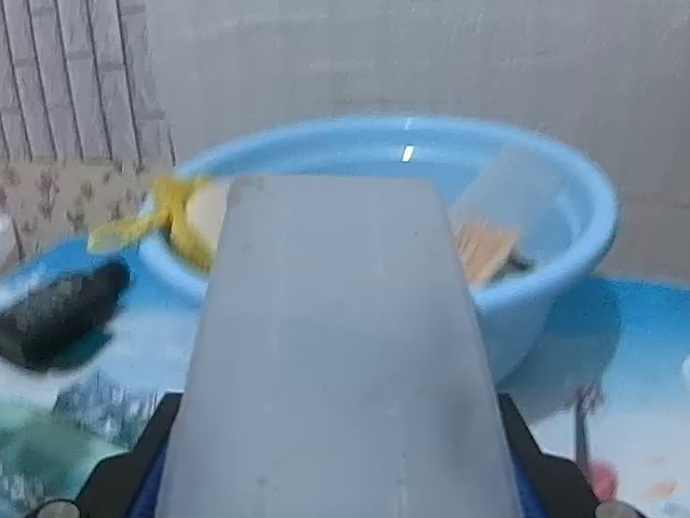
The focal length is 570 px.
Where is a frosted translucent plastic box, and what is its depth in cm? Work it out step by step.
Pixel: (335, 399)
Opposite edges: (185, 390), (497, 401)
Apparent size = √((497 - 185)² + (401 - 390)²) = 312 px
Actual size ≈ 5.7 cm
Distance from the camera = focal length · actual size / apparent size = 570 · 5.7 / 312 = 10.4 cm
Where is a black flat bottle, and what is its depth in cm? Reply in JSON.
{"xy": [56, 315], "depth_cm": 33.7}
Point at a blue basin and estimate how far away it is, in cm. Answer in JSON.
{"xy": [568, 222], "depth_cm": 30.0}
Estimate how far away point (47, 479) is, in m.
0.248
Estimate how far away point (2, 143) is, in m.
1.072
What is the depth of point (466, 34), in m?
0.746
